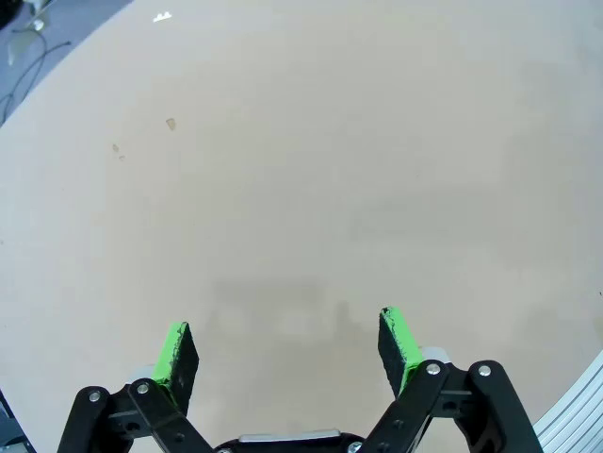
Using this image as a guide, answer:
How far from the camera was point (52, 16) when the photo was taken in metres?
1.428

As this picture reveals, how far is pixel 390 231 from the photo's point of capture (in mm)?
244

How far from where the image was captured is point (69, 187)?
0.910ft

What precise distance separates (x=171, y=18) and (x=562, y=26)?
430 millimetres

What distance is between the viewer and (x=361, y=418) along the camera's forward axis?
22.9 centimetres

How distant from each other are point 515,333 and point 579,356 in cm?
8.2

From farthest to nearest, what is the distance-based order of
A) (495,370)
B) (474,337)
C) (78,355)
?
(78,355)
(474,337)
(495,370)

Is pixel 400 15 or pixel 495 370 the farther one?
pixel 400 15

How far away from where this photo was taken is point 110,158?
27.6 cm

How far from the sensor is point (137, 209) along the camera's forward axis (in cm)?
26.6

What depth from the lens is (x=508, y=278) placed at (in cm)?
23.1

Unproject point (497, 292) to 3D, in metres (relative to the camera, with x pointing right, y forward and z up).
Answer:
(0.151, 0.230, -0.047)

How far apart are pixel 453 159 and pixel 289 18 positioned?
0.637 ft

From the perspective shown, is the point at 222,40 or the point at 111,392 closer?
the point at 111,392

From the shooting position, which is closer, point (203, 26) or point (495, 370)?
point (495, 370)

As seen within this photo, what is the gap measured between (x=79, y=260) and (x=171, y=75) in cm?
19.0

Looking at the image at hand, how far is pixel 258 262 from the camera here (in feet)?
0.824

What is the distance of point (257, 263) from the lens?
251mm

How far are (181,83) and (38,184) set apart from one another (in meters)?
0.189

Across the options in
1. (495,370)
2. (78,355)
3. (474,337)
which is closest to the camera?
(495,370)

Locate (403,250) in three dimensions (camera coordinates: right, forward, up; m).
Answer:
(0.075, 0.242, -0.014)

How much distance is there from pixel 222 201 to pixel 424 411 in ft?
0.710

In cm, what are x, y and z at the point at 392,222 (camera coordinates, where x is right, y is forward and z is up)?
(6.7, 24.5, 0.7)
